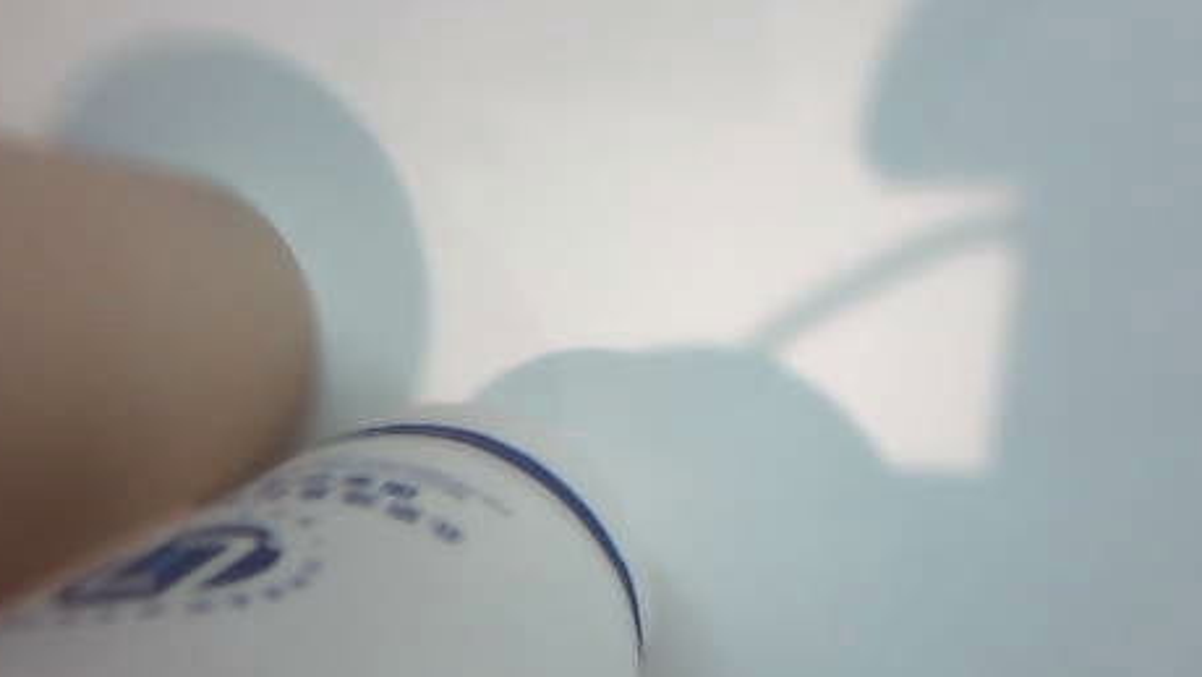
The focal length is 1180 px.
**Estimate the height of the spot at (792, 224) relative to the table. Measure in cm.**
0.0 cm

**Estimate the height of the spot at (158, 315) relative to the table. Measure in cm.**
4.5 cm

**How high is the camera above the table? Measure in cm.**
17.8 cm

